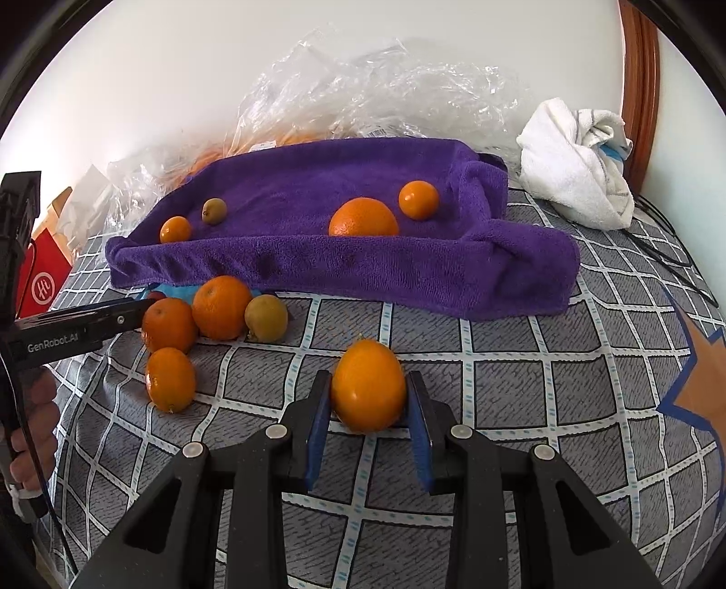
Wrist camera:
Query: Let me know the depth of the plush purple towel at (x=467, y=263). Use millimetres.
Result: 132 millimetres.
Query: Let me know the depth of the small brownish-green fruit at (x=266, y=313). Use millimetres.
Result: 140 millimetres.
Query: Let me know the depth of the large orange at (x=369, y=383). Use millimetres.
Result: 101 millimetres.
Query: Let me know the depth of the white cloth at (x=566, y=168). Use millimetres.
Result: 176 millimetres.
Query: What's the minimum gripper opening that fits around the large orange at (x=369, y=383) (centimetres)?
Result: 3 centimetres.
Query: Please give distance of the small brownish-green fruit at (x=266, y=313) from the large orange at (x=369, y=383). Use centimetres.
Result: 7 centimetres.
